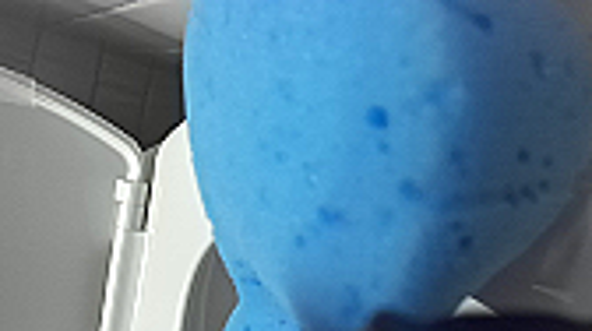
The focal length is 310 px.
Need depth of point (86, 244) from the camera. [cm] 27.0 cm
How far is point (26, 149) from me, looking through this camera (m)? 0.247 m
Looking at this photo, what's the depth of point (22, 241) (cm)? 25.0 cm
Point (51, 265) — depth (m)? 0.258 m
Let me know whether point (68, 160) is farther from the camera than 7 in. Yes
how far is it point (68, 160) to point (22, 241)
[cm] 7.4 cm
